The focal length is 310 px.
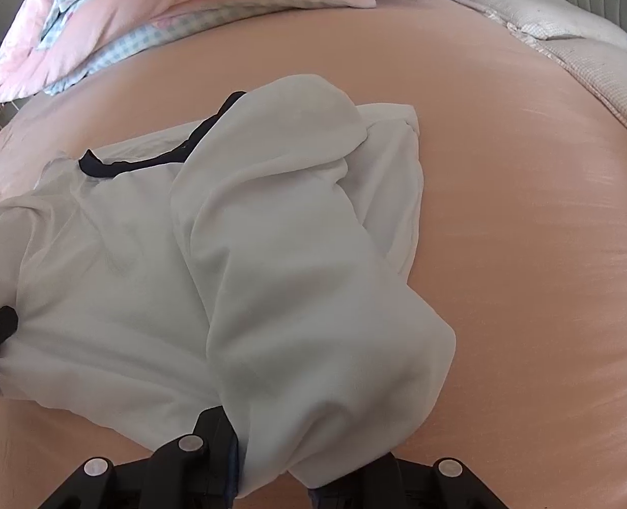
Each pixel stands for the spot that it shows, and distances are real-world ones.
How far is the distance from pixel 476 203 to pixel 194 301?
0.144 meters

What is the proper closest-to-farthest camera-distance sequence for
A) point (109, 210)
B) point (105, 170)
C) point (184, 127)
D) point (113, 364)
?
1. point (113, 364)
2. point (109, 210)
3. point (105, 170)
4. point (184, 127)

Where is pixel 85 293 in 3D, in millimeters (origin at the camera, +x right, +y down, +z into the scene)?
(-112, 16, 125)

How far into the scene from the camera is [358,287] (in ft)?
0.260

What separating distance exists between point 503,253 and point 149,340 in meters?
0.163

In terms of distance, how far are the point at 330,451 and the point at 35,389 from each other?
148 millimetres

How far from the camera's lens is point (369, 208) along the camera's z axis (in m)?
0.141

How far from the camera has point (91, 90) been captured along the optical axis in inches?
17.33

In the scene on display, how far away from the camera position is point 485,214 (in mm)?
143

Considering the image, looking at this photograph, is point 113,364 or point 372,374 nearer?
point 372,374

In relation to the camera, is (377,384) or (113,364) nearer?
(377,384)

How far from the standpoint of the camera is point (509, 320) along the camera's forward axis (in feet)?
0.370

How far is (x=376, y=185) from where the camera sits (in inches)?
5.78

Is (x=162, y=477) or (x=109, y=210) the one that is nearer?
(x=162, y=477)

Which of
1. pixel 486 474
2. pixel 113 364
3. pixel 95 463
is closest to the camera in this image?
pixel 95 463

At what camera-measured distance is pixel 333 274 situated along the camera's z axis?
3.21 inches

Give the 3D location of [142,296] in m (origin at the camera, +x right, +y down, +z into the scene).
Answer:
(-0.074, 0.017, 0.122)

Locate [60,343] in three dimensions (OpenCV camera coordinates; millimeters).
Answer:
(-121, 39, 111)

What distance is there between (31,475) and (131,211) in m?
0.173

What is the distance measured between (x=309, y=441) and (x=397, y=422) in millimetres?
22

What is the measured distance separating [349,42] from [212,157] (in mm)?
267

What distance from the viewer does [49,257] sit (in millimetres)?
135

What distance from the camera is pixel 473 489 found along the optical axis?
0.050m
